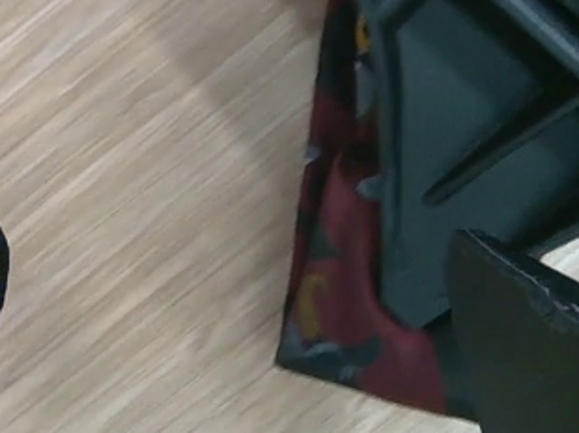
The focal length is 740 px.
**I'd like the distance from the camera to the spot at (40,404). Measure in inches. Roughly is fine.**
Roughly 9 in

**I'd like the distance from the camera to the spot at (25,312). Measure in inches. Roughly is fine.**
Roughly 9 in

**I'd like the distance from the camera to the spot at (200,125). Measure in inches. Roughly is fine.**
Roughly 9 in

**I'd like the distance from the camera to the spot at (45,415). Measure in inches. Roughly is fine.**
Roughly 9 in

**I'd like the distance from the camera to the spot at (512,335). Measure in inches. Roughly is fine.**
Roughly 5 in

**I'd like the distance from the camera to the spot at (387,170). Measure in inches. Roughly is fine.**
Roughly 7 in

